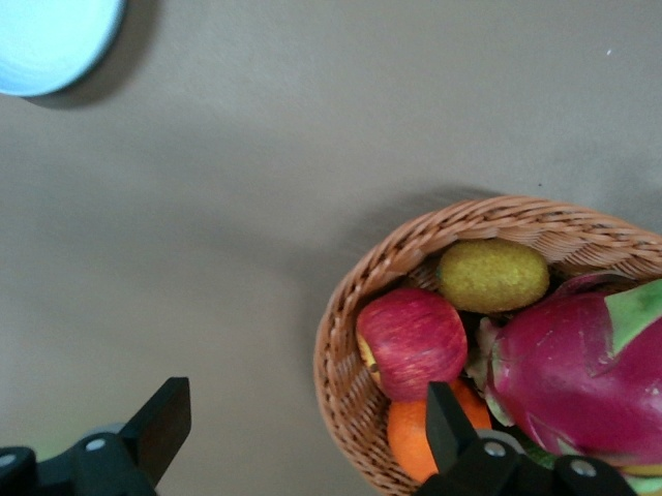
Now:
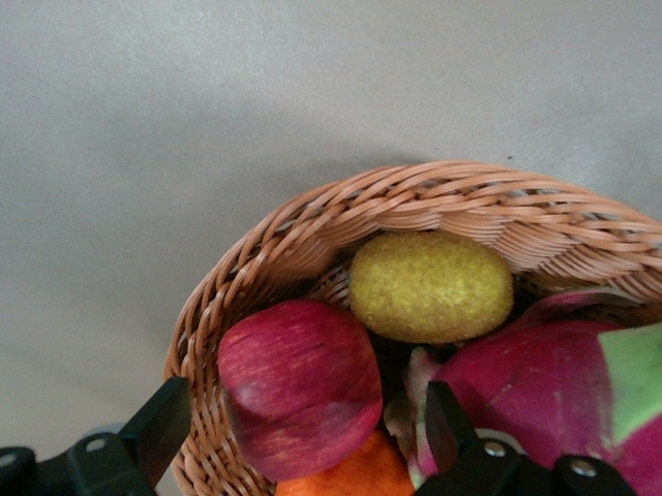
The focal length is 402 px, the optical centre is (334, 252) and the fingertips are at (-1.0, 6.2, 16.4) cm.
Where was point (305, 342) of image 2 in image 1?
[420, 312]
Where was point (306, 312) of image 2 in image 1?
[415, 295]
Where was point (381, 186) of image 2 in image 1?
[462, 214]
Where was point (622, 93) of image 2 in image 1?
[617, 138]
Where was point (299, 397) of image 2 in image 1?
[422, 344]
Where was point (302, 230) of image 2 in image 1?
[414, 244]
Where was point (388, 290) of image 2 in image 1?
[470, 278]
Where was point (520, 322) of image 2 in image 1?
[555, 295]
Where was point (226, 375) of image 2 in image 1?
[373, 334]
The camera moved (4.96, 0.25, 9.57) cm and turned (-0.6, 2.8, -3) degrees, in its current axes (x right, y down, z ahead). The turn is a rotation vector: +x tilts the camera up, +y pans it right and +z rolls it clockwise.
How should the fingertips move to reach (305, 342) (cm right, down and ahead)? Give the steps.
Same point in image 1: (420, 312)
Lens distortion: small
With the camera's turn undone = (420, 312) rotated by (0.6, -2.8, 3) degrees = (396, 311)
Disparity in x = 396 - 305 = 91 px
Pixels from centre = 396 - 334 = 62 px
Depth = (focal length × move right - pixels from centre × move ahead) / disparity = (402 × 4.96 - 62 × 9.57) / 91 = (1993.92 - 593.34) / 91 = 1400.58 / 91 = 15.4 cm
Right of the camera = (x - centre x) × depth / focal length = (305 - 334) × 15.4 / 402 = -1.1 cm
Down from the camera = (y - centre y) × depth / focal length = (342 - 252) × 15.4 / 402 = 3.4 cm
From the fingertips = (right, down, depth) - fingertips = (-1.1, 3.4, 15.4) - (-1.0, 6.2, 16.4) = (-0.1, -2.8, -1.0) cm
Would the fingertips close on that exact spot? no
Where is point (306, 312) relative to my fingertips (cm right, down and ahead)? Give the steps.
Same point in image 1: (415, 295)
Lens distortion: small
With the camera's turn undone = (415, 295) rotated by (0.6, -2.8, 3) degrees = (392, 294)
Disparity in x = 392 - 306 = 86 px
Pixels from centre = 392 - 334 = 58 px
Depth = (focal length × move right - pixels from centre × move ahead) / disparity = (402 × 4.96 - 58 × 9.57) / 86 = (1993.92 - 555.06) / 86 = 1438.86 / 86 = 16.7 cm
Right of the camera = (x - centre x) × depth / focal length = (306 - 334) × 16.7 / 402 = -1.2 cm
Down from the camera = (y - centre y) × depth / focal length = (312 - 252) × 16.7 / 402 = 2.5 cm
From the fingertips = (right, down, depth) - fingertips = (-1.2, 2.5, 16.7) - (-1.0, 6.2, 16.4) = (-0.2, -3.7, 0.3) cm
Would the fingertips close on that exact spot? no
